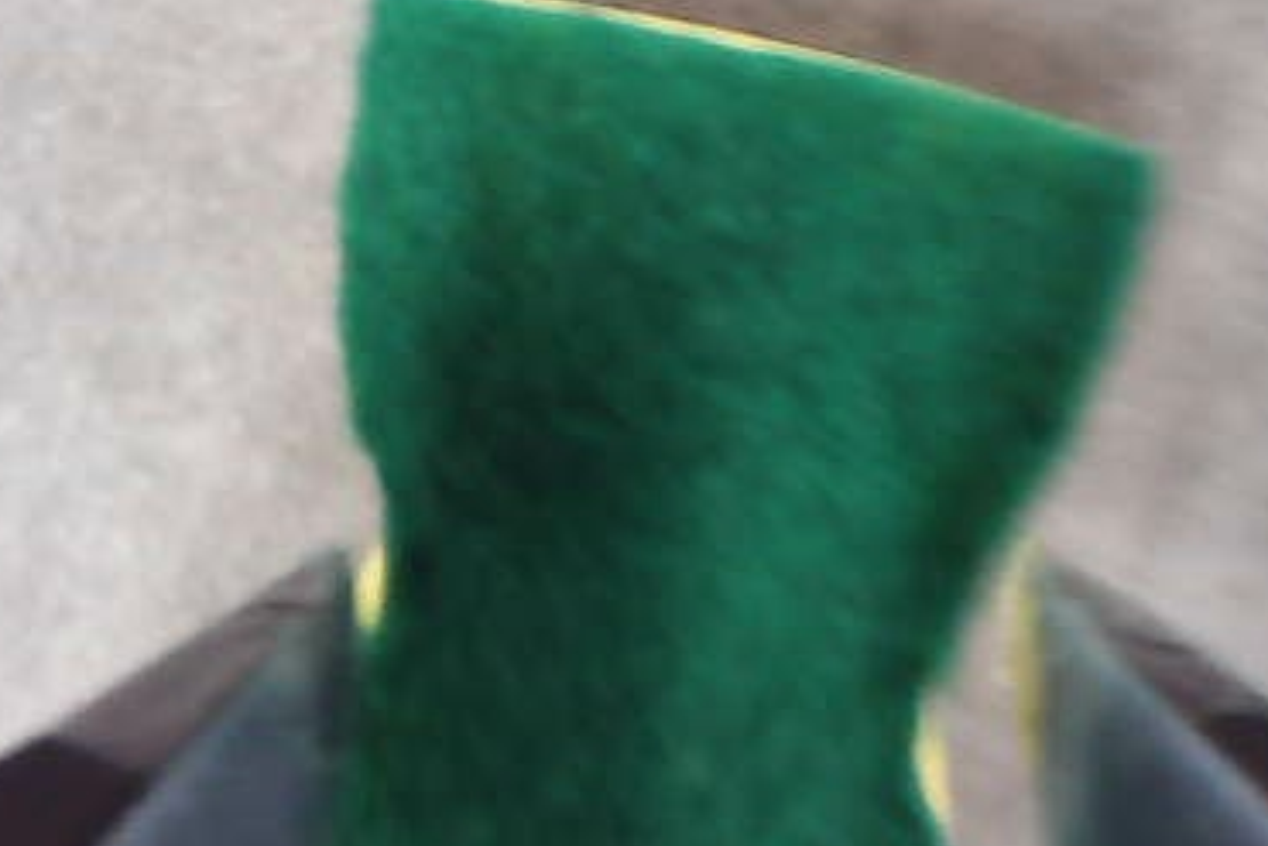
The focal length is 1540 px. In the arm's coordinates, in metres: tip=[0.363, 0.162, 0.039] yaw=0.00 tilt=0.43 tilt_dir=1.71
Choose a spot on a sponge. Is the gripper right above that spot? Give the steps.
Sponge: pixel (724, 323)
Going straight down, the gripper lands at: (687, 592)
Error right in the picture ≈ 0.003 m
Error up in the picture ≈ 0.023 m
Picture right, in the arm's axes = (cos(yaw), sin(yaw)) = (cos(0.00), sin(0.00)) = (1.000, 0.000)
Picture up, in the arm's axes = (-sin(yaw), cos(yaw)) = (0.000, 1.000)
Move = error right · picture right + error up · picture up = 0.003 · (1.000, 0.000) + 0.023 · (0.000, 1.000) = (0.003, 0.023) m
New position = tip + move = (0.363, 0.162) + (0.003, 0.023) = (0.366, 0.185) m
Length of the move = √(0.003² + 0.023²) = 0.023 m
Lined up (within 0.02 m)? 0.023 ≥ 0.02, so no
